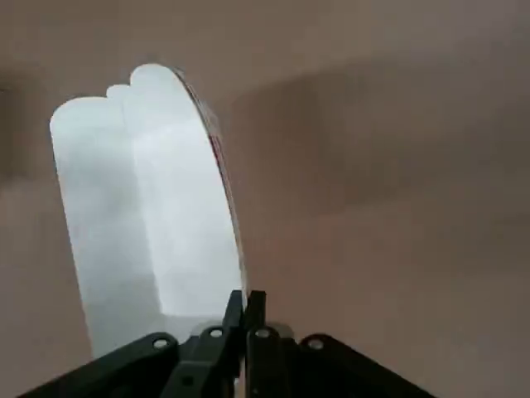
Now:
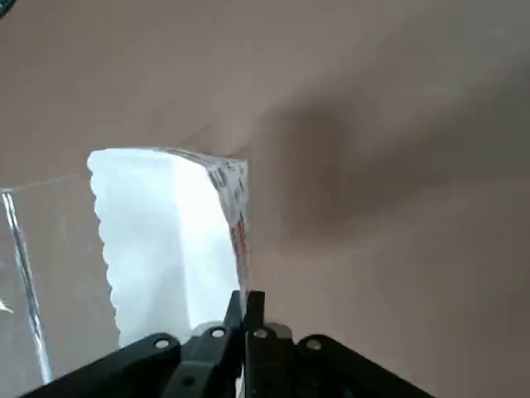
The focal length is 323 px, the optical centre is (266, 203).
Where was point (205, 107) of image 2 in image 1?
out of view
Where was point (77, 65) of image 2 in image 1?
out of view
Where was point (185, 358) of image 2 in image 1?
on the gripper
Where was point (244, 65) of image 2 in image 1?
out of view
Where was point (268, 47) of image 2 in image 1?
out of view
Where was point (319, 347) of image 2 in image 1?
on the gripper
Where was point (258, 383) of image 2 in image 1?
on the gripper
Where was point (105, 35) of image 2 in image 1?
out of view
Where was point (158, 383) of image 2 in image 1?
on the gripper
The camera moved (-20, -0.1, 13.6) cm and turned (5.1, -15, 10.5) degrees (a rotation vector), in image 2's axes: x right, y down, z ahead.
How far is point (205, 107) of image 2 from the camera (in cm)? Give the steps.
Match in image 1: out of view, so can't triangulate
Depth ≈ 30.3 cm
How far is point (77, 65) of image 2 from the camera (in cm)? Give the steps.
Match in image 1: out of view, so can't triangulate
Depth ≈ 32.6 cm
